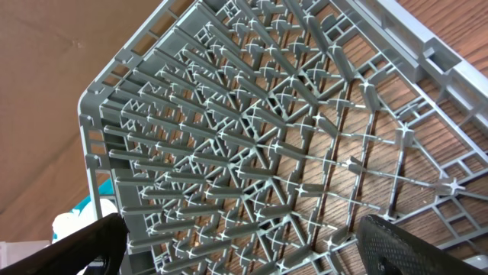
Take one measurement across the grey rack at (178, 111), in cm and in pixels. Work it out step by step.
Physical size: about 56.5 cm
Edge pixels: (81, 137), (470, 137)
Apparent size = 470 - 81 = 389 px
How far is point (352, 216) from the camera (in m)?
0.28
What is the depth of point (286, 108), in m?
0.35
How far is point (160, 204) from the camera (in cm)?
43.2
